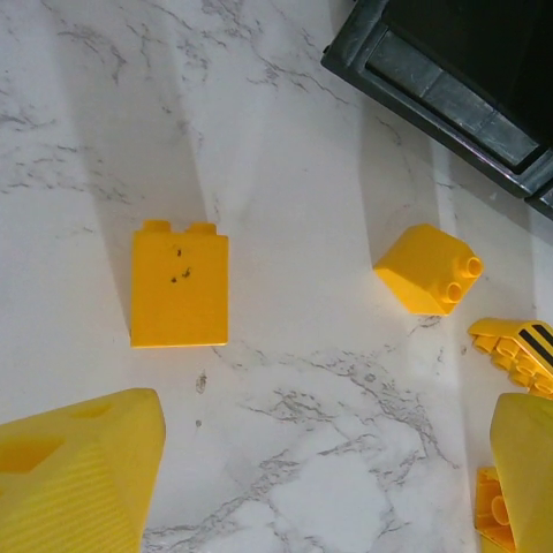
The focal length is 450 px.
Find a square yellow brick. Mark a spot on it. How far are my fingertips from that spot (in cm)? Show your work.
Where the fingertips would meet: at (327, 415), depth ≈ 9.5 cm
Square yellow brick: at (180, 267), depth ≈ 15.2 cm
Ahead = object depth - fingertip depth = 15.2 - 9.5 = 5.7 cm
Right of the fingertips ≈ -4.9 cm
Down from the fingertips ≈ -3.2 cm
Distance = sqrt(ahead^2 + right^2 + down^2) = sqrt(5.7^2 + (-4.9)^2 + (-3.2)^2) = 8.2 cm
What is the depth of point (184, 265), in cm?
15.3
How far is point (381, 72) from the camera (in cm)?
18.4
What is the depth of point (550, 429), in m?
0.07
